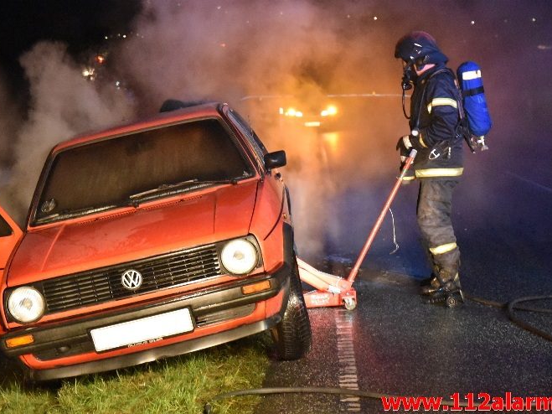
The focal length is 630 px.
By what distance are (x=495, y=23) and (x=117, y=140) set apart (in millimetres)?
21163

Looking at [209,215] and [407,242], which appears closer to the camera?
[209,215]

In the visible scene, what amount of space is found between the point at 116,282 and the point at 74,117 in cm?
906

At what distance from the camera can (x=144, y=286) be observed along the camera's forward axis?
144 inches

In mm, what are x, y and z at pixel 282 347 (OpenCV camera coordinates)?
(45, 935, 4187)

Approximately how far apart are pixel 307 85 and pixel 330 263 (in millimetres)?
9667

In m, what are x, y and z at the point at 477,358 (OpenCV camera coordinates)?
(1.29, 0.97, 4.01)

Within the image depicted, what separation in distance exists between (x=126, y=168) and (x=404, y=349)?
2.34 metres

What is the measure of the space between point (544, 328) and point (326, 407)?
5.94 feet

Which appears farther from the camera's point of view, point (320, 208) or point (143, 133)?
point (320, 208)

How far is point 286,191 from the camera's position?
5.33 m

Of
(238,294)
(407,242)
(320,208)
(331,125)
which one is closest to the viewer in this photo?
(238,294)

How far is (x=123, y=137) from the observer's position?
4803 mm

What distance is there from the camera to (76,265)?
12.0 ft

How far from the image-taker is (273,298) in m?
3.70

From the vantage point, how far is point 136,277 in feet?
12.0

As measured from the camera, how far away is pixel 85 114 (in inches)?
484

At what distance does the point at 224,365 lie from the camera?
172 inches

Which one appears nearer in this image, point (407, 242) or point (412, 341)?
point (412, 341)

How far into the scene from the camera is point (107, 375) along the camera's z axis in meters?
4.51

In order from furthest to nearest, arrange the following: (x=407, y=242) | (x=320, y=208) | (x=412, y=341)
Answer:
(x=320, y=208), (x=407, y=242), (x=412, y=341)

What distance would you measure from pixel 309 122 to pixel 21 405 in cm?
1300

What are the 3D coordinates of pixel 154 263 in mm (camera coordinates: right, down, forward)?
(-702, 327, 3640)
